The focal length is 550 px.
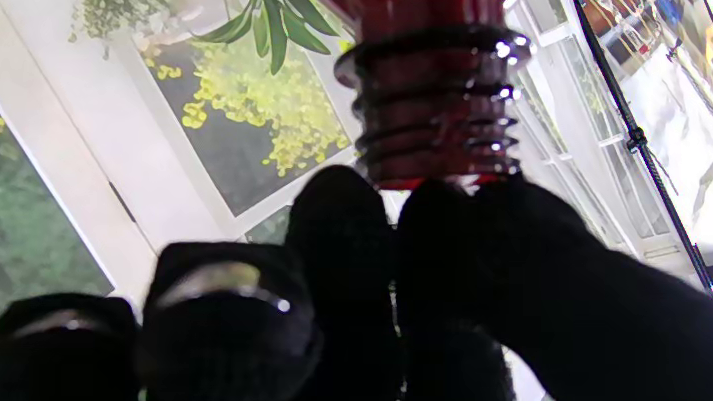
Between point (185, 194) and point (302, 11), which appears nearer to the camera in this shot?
point (185, 194)

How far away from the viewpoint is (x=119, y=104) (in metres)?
0.467

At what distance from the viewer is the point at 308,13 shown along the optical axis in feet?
2.176

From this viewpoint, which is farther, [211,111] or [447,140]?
[211,111]

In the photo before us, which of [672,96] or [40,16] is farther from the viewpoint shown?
[672,96]

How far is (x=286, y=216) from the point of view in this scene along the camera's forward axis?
1.913ft

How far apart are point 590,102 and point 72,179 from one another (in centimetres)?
100.8

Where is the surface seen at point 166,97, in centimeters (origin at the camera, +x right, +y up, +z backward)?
(-17.9, 9.7, -50.4)

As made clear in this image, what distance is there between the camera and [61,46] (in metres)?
0.440

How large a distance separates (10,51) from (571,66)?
0.999 meters

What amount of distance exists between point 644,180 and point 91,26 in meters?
1.147

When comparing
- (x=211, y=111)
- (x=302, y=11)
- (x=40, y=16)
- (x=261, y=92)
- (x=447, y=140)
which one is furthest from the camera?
(x=302, y=11)

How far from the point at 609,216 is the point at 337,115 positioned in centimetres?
66.1

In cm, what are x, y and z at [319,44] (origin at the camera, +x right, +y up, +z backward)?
(-4.6, 18.5, -66.5)

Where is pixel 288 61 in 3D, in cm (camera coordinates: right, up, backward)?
(-7.9, 15.6, -62.5)

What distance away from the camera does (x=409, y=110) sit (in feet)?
0.346

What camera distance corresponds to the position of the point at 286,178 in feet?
1.945

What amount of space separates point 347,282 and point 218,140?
46.7 cm

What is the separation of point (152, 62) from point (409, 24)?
451 millimetres

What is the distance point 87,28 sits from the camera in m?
0.459

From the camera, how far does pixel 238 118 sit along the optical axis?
1.842ft

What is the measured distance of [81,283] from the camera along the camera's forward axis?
416 millimetres

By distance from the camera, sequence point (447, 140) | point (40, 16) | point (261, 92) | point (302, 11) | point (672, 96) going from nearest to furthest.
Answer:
1. point (447, 140)
2. point (40, 16)
3. point (261, 92)
4. point (302, 11)
5. point (672, 96)
